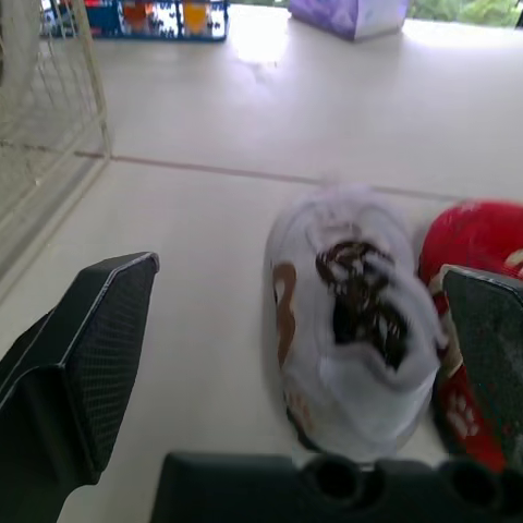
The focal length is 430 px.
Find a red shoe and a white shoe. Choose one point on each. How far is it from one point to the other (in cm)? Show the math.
Red shoe: at (493, 236), depth ≈ 21.0 cm
White shoe: at (357, 320), depth ≈ 15.1 cm
Difference across the image ≈ 8.8 cm
Depth difference = 21.0 − 15.1 = 5.9 cm
Distance = √(difference across the image² + depth difference²) = √(8.8² + 5.9²) = 10.6 cm
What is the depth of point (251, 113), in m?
0.34
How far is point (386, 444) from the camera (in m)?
0.15
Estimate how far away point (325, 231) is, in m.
0.21
